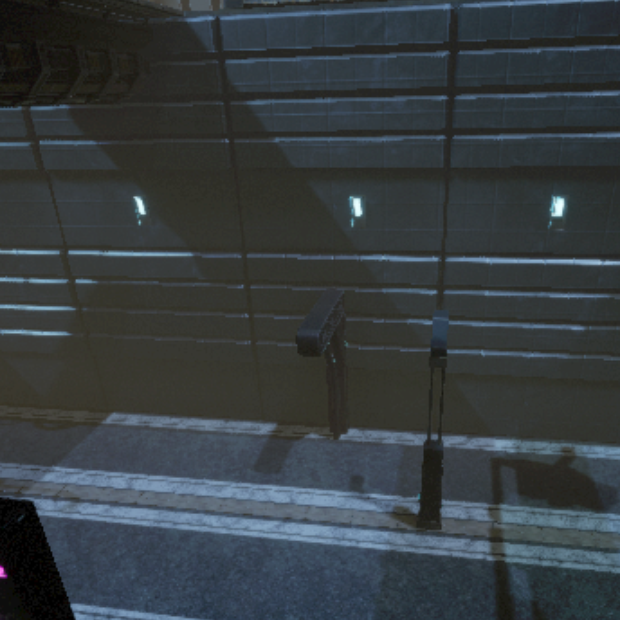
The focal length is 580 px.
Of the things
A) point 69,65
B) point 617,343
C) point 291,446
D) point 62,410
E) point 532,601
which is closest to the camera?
point 532,601

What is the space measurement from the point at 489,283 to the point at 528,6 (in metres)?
6.59

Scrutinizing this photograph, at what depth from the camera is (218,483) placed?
16.8 meters

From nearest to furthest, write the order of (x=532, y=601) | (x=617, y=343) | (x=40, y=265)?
(x=532, y=601) < (x=617, y=343) < (x=40, y=265)

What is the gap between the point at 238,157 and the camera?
681 inches

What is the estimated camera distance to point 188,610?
40.2 feet

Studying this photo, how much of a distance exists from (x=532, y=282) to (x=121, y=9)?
41.9ft

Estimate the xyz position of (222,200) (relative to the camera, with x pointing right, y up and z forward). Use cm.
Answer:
(-250, 302, 1804)

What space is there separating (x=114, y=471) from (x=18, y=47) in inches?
446

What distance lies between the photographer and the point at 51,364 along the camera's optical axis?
2155 centimetres

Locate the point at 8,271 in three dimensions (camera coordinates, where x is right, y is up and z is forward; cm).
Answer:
(-991, 106, 2036)

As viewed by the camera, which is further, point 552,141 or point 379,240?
point 379,240

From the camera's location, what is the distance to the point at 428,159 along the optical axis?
16081 mm

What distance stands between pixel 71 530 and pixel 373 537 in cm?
815

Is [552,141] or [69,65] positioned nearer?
[69,65]

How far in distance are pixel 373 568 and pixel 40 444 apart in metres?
12.6

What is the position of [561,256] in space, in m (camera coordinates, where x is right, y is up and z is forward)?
(7.16, 1.40, 16.37)

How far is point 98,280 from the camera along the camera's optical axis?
19.8 metres

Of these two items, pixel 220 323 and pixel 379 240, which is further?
pixel 220 323

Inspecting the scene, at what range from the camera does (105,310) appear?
2004cm

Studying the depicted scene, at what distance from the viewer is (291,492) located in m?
16.2

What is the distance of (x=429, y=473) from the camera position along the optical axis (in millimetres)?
13677

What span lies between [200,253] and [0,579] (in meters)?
12.8
